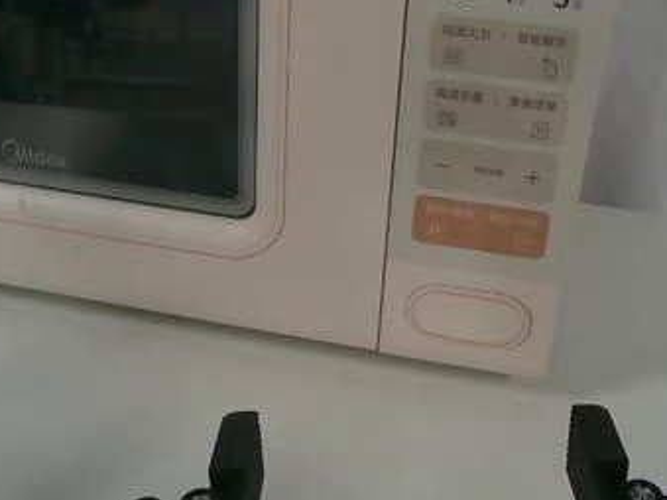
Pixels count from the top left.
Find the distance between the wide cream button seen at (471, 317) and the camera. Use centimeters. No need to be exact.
36 centimeters
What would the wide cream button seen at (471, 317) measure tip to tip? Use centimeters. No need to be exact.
6 centimeters
